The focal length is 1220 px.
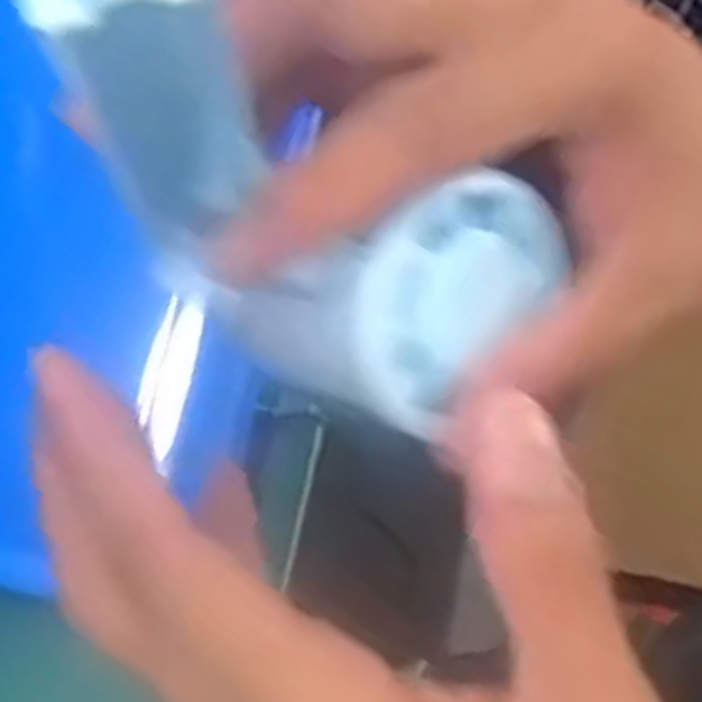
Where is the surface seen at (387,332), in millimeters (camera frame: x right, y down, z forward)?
(7, -4, 243)

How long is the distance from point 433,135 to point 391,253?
0.98 inches

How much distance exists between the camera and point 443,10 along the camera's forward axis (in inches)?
10.18

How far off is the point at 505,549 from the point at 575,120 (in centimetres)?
9.3

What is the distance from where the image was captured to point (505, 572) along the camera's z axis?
0.221 meters

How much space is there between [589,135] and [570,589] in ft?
0.316

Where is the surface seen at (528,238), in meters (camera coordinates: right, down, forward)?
(0.037, -0.024, 0.258)

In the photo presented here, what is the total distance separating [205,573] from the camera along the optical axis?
0.754ft

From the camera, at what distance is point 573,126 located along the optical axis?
10.09 inches

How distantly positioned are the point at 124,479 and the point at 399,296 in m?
0.065

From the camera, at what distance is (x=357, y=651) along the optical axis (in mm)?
230

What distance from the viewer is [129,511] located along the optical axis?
0.233 meters

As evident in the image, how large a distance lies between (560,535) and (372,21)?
0.113 metres

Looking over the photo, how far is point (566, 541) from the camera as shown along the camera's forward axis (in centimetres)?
22.0

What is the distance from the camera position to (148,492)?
232 millimetres

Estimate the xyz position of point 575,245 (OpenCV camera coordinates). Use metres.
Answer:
(0.049, -0.023, 0.266)

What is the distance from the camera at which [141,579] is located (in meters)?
0.232
